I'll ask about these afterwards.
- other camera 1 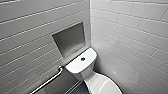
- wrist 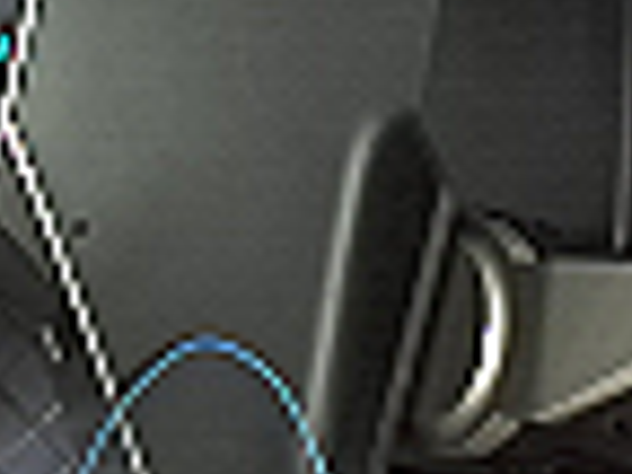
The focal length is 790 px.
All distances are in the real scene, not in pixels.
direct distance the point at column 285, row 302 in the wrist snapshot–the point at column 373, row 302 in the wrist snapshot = 4.8 centimeters
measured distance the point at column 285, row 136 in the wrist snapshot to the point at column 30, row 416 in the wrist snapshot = 40.6 centimeters
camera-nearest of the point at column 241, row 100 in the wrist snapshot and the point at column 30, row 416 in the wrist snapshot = The point at column 241, row 100 in the wrist snapshot
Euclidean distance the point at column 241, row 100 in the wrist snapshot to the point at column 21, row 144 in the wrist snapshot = 11.6 centimeters
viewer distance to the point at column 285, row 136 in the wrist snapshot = 42.6 centimeters
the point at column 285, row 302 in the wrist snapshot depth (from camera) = 42.7 centimeters
